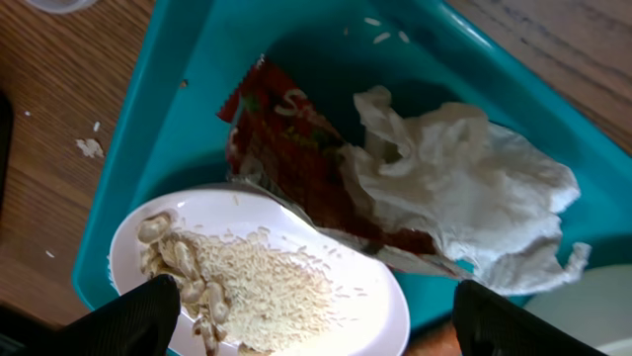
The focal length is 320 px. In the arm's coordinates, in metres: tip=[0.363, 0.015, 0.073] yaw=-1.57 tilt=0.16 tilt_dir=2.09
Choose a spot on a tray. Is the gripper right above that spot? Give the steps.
Tray: at (207, 39)
Going straight down, the gripper lands at: (322, 245)
Error right in the picture ≈ -0.059 m
Error up in the picture ≈ 0.059 m
Picture right, in the arm's axes = (cos(yaw), sin(yaw)) = (cos(-1.57), sin(-1.57)) = (0.001, -1.000)
Picture up, in the arm's axes = (-sin(yaw), cos(yaw)) = (1.000, 0.001)
Move = error right × picture right + error up × picture up = -0.059 × (0.001, -1.000) + 0.059 × (1.000, 0.001) = (0.059, 0.059) m
Goal = tip + move = (0.363, 0.015) + (0.059, 0.059) = (0.422, 0.074) m
Length of the move = √(0.059² + 0.059²) = 0.083 m
Lined up (within 0.02 m)? 0.083 ≥ 0.02, so no
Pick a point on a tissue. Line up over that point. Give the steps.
Tissue: at (448, 177)
Going straight down, the gripper lands at: (322, 245)
Error right in the picture ≈ 0.039 m
Error up in the picture ≈ 0.026 m
Picture right, in the arm's axes = (cos(yaw), sin(yaw)) = (cos(-1.57), sin(-1.57)) = (0.001, -1.000)
Picture up, in the arm's axes = (-sin(yaw), cos(yaw)) = (1.000, 0.001)
Move = error right × picture right + error up × picture up = 0.039 × (0.001, -1.000) + 0.026 × (1.000, 0.001) = (0.026, -0.039) m
Goal = tip + move = (0.363, 0.015) + (0.026, -0.039) = (0.389, -0.024) m
Length of the move = √(0.026² + (-0.039)²) = 0.047 m
Lined up already (within 0.02 m)? 0.047 ≥ 0.02, so no
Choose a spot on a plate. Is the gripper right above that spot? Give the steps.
Plate: at (222, 209)
Going straight down, the gripper lands at: (322, 245)
Error right in the picture ≈ -0.063 m
Error up in the picture ≈ -0.029 m (measured parallel to the ground, though from here the point appears above the landing spot)
Picture right, in the arm's axes = (cos(yaw), sin(yaw)) = (cos(-1.57), sin(-1.57)) = (0.001, -1.000)
Picture up, in the arm's axes = (-sin(yaw), cos(yaw)) = (1.000, 0.001)
Move = error right × picture right + error up × picture up = -0.063 × (0.001, -1.000) + (-0.029) × (1.000, 0.001) = (-0.029, 0.063) m
Goal = tip + move = (0.363, 0.015) + (-0.029, 0.063) = (0.334, 0.078) m
Length of the move = √((-0.029)² + 0.063²) = 0.069 m
Lined up (within 0.02 m)? 0.069 ≥ 0.02, so no
